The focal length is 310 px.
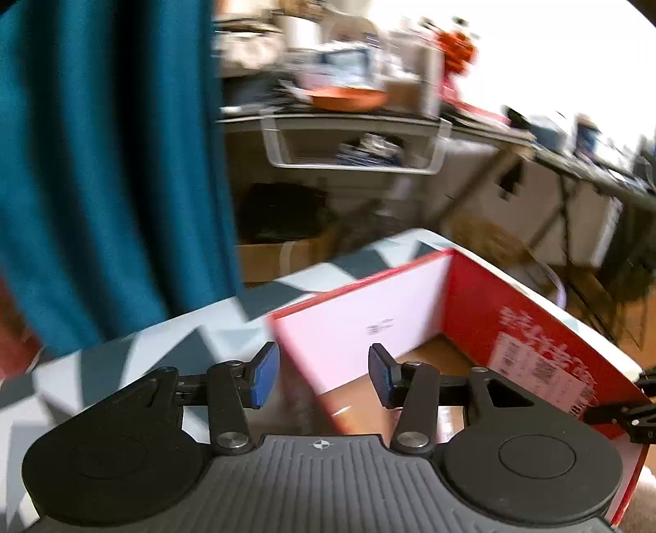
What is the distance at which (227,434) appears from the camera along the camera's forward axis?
6.1cm

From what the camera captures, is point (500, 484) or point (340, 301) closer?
point (500, 484)

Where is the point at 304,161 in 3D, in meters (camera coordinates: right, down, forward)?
(-0.038, -0.235, 0.588)

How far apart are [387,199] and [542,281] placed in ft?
2.247

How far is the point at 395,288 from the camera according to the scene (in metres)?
0.299

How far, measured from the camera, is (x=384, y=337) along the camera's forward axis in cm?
32.1

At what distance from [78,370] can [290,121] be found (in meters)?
0.556

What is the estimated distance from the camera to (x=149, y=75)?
0.274 meters

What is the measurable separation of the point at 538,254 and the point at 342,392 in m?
1.535

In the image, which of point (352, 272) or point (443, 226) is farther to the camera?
point (443, 226)

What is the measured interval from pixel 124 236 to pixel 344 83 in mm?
667

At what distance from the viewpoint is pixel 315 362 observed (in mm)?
283

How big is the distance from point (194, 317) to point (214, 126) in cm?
33.9

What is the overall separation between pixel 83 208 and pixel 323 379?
331mm

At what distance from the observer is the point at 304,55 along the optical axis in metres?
0.659

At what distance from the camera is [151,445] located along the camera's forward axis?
0.171ft

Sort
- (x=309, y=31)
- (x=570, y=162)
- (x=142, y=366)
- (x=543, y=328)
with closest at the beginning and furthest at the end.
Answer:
(x=543, y=328) → (x=142, y=366) → (x=570, y=162) → (x=309, y=31)

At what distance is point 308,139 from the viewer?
60.4 cm

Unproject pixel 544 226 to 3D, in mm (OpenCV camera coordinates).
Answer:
(1099, -260, 1234)

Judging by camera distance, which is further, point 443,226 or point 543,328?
point 443,226

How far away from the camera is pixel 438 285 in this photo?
33.4 centimetres

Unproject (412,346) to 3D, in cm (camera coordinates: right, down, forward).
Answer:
(10.7, 8.2, 35.6)

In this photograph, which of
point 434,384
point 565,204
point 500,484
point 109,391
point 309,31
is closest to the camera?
point 500,484
